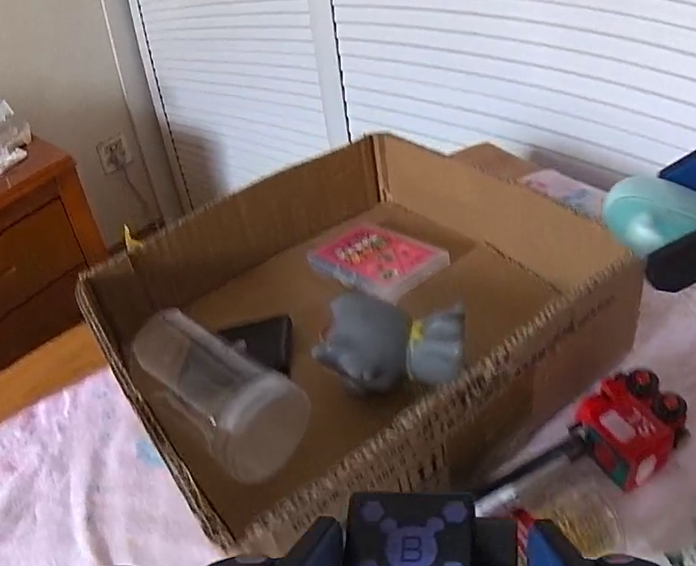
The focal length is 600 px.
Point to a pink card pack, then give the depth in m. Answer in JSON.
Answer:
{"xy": [379, 258], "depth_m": 0.397}

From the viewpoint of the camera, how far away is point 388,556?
143mm

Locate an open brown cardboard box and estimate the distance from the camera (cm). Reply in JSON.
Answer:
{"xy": [572, 323], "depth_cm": 26.4}

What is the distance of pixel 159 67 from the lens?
1.346 m

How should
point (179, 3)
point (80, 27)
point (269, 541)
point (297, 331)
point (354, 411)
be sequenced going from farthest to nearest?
point (80, 27) > point (179, 3) > point (297, 331) > point (354, 411) > point (269, 541)

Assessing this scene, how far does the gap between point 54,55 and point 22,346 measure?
2.283 feet

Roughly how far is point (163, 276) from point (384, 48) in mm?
497

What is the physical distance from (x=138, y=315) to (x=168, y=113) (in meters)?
1.176

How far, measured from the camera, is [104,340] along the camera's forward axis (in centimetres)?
30.5

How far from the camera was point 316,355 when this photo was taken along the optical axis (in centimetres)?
29.1

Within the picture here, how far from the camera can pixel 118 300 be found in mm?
385

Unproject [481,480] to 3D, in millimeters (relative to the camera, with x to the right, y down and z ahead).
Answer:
(64, 95, 275)

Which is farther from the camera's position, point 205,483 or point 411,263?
point 411,263

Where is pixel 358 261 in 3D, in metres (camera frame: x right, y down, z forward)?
(0.006, -0.014, 0.397)

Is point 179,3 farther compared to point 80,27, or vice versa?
point 80,27

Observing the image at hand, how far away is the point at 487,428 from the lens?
0.257m

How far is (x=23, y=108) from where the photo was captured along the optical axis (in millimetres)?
1255

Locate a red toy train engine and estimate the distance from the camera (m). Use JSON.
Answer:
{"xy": [629, 432], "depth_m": 0.254}

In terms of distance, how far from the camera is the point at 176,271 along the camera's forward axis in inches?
16.08

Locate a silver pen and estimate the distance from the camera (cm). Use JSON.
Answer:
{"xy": [524, 477], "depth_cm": 23.9}

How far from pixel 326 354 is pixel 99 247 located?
0.981 meters
